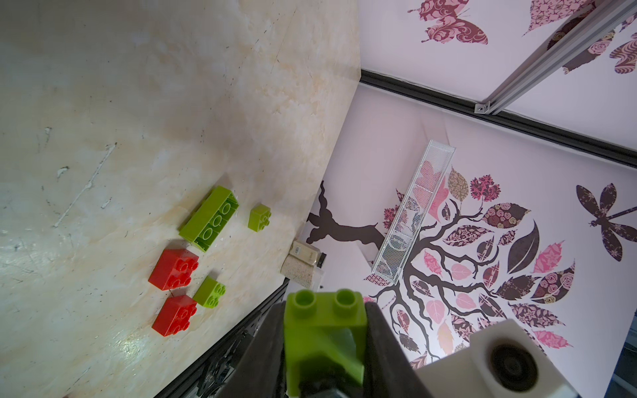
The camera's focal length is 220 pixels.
Prompt: For this image, determine the depth of the lime green brick seen at (324, 328). [inches] Tell me briefly.
Response: It's about 3.1 inches away.

Prompt: From where the camera is, is the long lime brick seen at (209, 219) the more distant one compared to pixel (220, 374)? Yes or no?
Response: no

Prompt: How far away from the viewer does pixel (116, 223) sit in inches? Tell me briefly.
Response: The camera is 6.7 inches from pixel (116, 223).

Prompt: farther from camera: pixel (450, 234) or pixel (527, 373)? Tell me briefly.
Response: I'd go with pixel (450, 234).

Prompt: What's the range from the camera to pixel (563, 61) in inches? Tell me briefly.
Response: It's about 18.0 inches away.

Prompt: Is the camera more than 50 inches away from pixel (410, 220)? Yes or no?
Response: no

Prompt: Can you tell how far pixel (414, 311) is from the camera in inches? Tell me briefly.
Response: Close to 29.8 inches.

